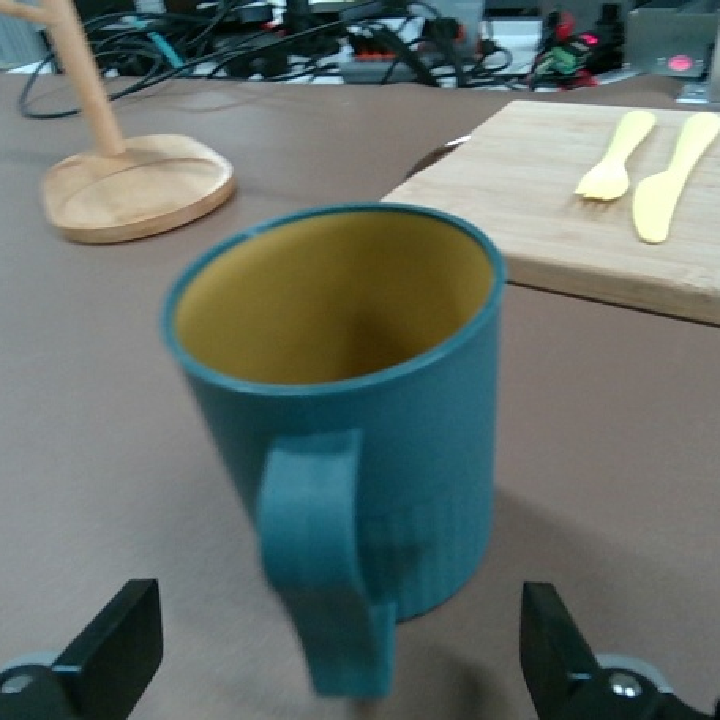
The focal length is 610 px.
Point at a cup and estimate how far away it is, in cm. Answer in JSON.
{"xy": [390, 397], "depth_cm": 12.3}
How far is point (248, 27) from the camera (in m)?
0.804
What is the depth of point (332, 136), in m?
0.533
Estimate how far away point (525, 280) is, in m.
0.310
